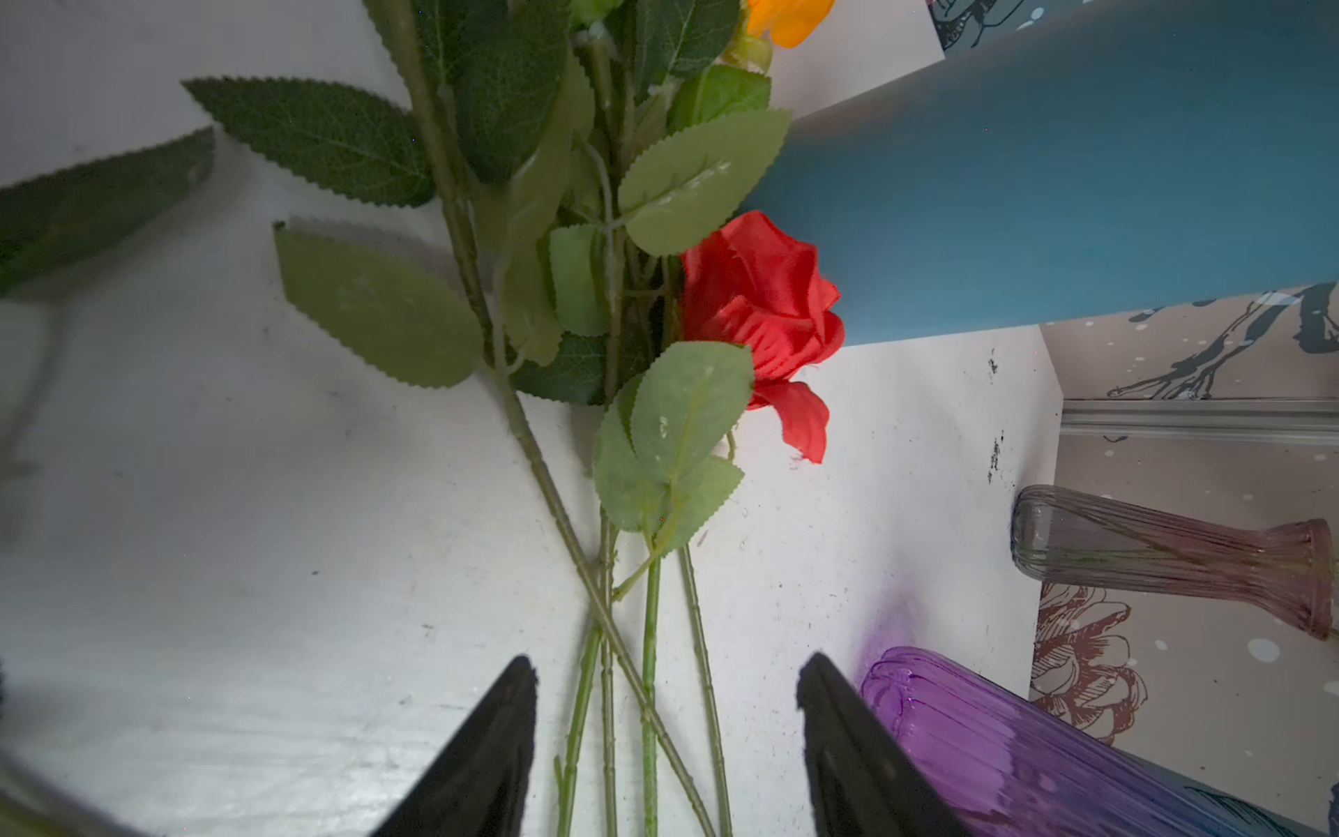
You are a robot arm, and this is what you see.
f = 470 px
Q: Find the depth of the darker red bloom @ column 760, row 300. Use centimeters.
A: 15.7
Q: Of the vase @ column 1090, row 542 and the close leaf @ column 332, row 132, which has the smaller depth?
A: close leaf
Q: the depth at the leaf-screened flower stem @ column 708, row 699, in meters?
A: 0.211
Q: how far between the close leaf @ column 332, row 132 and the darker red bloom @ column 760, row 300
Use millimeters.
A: 123
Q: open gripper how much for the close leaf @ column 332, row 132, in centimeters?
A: 2.3
